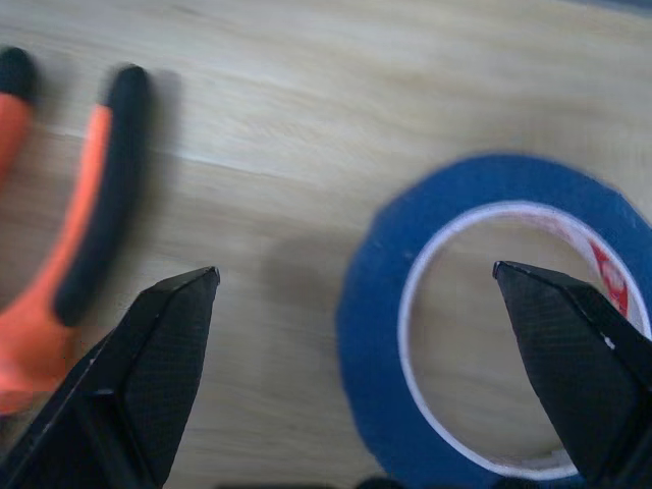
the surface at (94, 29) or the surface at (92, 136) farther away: the surface at (94, 29)
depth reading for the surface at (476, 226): 0.13 m
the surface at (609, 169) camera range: 0.15 m
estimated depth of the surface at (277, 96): 0.14 m
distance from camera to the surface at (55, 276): 0.10 m
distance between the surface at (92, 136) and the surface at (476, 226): 0.12 m
